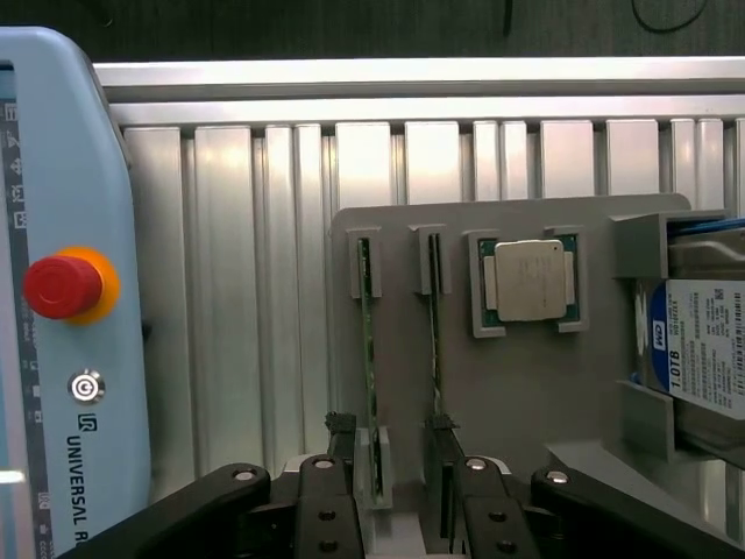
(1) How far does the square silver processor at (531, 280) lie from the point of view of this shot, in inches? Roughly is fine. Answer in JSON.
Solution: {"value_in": 10}
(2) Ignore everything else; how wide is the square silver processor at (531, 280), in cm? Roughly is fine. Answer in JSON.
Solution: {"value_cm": 4}
